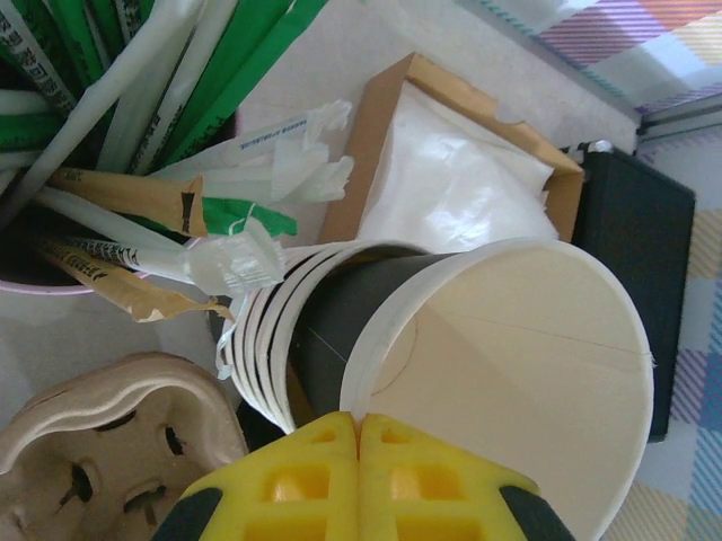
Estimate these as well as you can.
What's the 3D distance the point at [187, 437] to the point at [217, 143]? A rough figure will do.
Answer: 6 inches
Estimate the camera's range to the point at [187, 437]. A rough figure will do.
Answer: 9 inches
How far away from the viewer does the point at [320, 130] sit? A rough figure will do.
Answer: 5 inches
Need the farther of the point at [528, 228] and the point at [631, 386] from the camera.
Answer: the point at [528, 228]
